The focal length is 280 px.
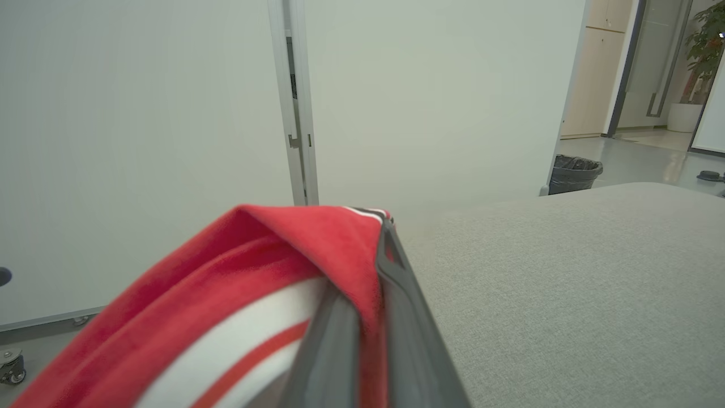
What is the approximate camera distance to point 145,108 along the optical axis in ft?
2.076

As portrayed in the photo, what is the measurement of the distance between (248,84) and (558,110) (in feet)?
3.434

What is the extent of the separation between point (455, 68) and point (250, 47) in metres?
0.577

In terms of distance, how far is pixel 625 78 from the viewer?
2.953 m

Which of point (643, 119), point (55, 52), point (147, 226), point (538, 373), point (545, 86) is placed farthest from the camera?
point (643, 119)

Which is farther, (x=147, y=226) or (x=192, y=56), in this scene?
(x=147, y=226)

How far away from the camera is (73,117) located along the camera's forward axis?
0.590 meters

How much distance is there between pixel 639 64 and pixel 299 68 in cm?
416.7

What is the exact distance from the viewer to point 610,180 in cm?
192.0

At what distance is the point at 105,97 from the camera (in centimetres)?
59.9

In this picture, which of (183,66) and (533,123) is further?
(533,123)

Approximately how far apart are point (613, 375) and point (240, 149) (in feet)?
2.618

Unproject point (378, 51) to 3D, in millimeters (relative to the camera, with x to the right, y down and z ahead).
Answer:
(48, -416, 752)

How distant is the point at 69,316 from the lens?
2.376 ft

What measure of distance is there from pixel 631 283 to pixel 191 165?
2.925 ft

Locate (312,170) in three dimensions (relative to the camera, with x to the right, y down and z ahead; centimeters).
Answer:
(-14.2, -9.7, 81.3)

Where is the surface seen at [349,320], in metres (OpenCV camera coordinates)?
(-0.003, 0.028, 0.066)

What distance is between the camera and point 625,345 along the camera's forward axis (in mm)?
270

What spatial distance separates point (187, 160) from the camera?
699mm

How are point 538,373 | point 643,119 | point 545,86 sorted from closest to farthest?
point 538,373 → point 545,86 → point 643,119

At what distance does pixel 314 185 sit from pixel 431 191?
403 mm

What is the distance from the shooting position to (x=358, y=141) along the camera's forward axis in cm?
82.4

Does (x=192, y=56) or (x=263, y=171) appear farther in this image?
(x=263, y=171)
